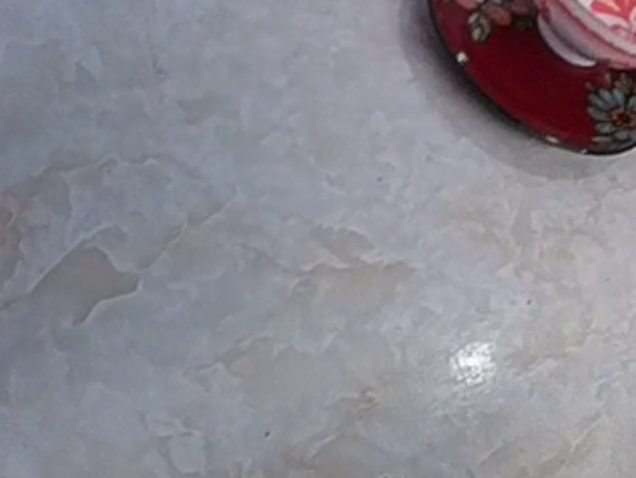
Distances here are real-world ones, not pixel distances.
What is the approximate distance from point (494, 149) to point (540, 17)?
10.7cm

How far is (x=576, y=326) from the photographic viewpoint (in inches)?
13.06

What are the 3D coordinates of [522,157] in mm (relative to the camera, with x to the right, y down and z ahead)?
(110, -42, 368)

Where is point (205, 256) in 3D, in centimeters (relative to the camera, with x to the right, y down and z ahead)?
(-4.6, 0.7, 29.1)

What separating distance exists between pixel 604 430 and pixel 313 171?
18.5 centimetres

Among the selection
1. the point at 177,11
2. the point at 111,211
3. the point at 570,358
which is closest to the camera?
the point at 111,211

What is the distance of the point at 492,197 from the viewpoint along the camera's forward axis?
13.78 inches

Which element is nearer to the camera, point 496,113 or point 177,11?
point 177,11

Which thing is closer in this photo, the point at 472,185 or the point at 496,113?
the point at 472,185

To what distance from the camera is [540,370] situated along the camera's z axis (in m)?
0.315

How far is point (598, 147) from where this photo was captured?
36.4cm

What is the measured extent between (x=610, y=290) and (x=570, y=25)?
5.49 inches

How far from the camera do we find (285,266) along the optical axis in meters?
0.301

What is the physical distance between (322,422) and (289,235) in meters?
0.082

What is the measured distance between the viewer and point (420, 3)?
1.311 feet

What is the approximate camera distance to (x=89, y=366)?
257 mm

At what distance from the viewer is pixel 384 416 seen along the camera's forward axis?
0.284 meters

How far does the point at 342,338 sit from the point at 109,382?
0.316 ft

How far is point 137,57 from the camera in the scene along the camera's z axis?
324 mm

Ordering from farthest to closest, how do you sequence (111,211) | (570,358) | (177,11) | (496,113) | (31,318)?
(496,113), (177,11), (570,358), (111,211), (31,318)

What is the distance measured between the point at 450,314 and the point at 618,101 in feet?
0.619

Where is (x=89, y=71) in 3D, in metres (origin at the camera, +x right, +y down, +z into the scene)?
(-0.107, -0.078, 0.314)

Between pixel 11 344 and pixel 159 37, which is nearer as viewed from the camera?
pixel 11 344
